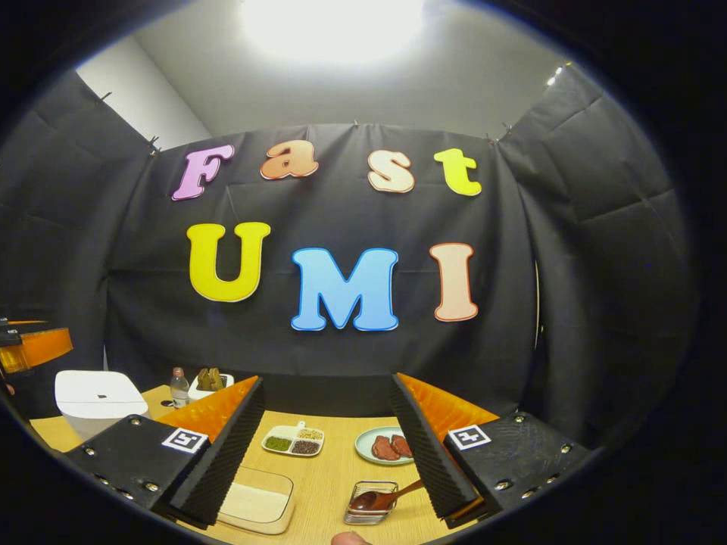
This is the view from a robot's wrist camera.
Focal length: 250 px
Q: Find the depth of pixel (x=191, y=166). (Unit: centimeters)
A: Its depth is about 80.0 cm.
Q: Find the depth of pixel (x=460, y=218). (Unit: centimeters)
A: Its depth is about 86.0 cm.
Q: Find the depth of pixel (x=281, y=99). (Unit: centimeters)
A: Its depth is about 159.0 cm.
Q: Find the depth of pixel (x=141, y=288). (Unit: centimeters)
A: Its depth is about 67.5 cm.
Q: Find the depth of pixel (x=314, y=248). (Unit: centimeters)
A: Its depth is about 78.6 cm.
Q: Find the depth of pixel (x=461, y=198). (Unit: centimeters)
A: Its depth is about 88.2 cm.
